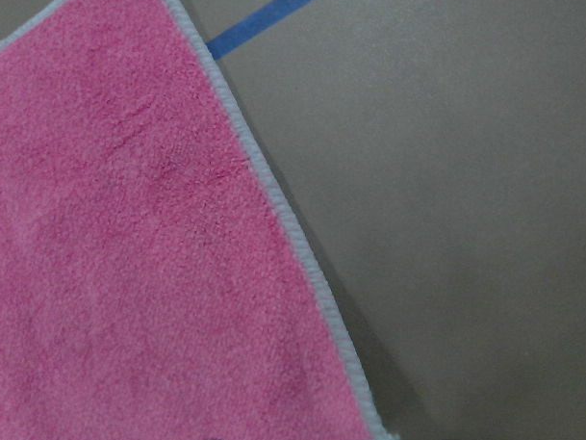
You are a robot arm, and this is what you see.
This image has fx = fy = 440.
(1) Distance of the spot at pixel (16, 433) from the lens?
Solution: 195 millimeters
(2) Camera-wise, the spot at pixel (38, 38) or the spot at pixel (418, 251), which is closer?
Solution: the spot at pixel (418, 251)
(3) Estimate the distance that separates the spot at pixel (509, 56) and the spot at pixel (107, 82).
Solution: 173 millimeters
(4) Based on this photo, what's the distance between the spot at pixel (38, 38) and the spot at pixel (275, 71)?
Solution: 129 millimeters
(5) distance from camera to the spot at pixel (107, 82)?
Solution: 206 millimeters
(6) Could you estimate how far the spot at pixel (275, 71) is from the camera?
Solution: 189 millimeters
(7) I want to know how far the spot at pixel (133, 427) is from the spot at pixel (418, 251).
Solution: 134 millimeters
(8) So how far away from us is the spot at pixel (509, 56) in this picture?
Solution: 166 millimeters
